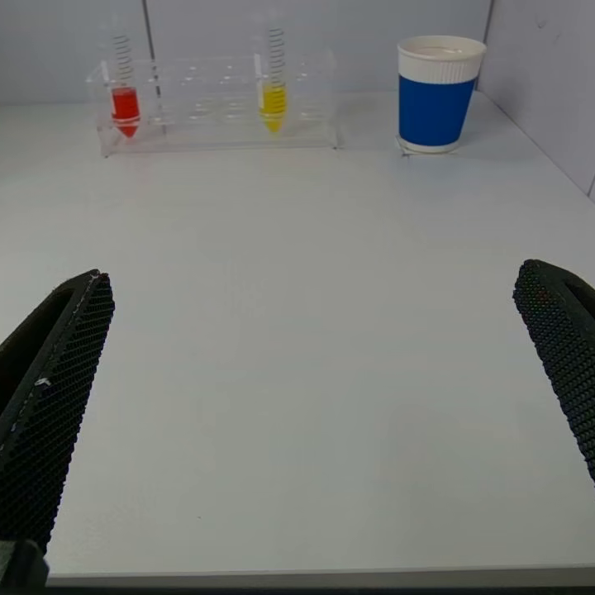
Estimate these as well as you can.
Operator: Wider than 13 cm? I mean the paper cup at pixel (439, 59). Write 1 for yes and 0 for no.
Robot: 0
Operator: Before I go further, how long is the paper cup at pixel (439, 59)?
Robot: about 11.0 cm
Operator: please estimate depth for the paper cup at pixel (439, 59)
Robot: about 45.4 cm
